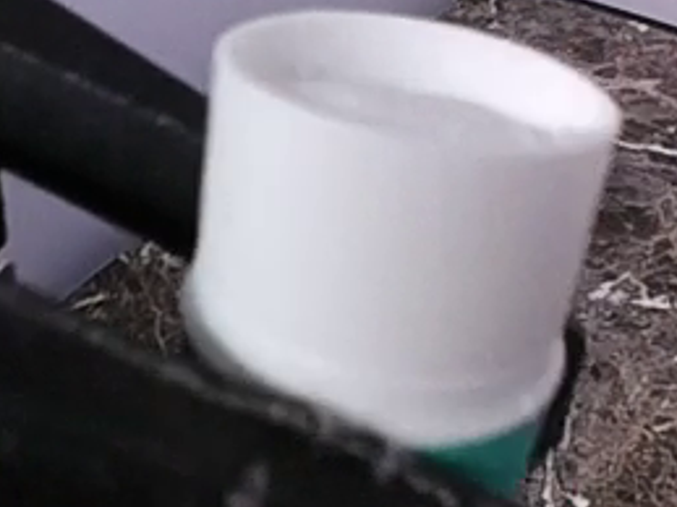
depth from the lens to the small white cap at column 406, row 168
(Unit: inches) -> 1.6in
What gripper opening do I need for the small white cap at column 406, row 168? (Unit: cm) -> 2.1cm
